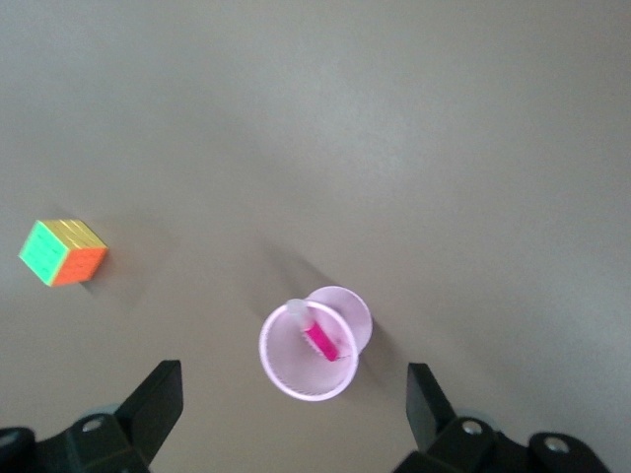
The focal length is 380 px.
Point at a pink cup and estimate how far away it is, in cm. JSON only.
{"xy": [299, 370], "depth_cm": 38.1}
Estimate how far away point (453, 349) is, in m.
0.392
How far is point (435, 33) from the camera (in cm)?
37.8
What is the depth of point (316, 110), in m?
0.419
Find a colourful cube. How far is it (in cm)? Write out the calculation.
Pixel: (62, 250)
Edge pixels: (43, 282), (80, 222)
Size in pixels = √((80 - 43)² + (282 - 222)²) = 70 px
True size ≈ 9.0 cm
Depth = focal length × true size / size in pixels = 380 × 9.0 / 70 = 48.9 cm
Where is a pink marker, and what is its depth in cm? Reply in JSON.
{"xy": [297, 307], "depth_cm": 32.5}
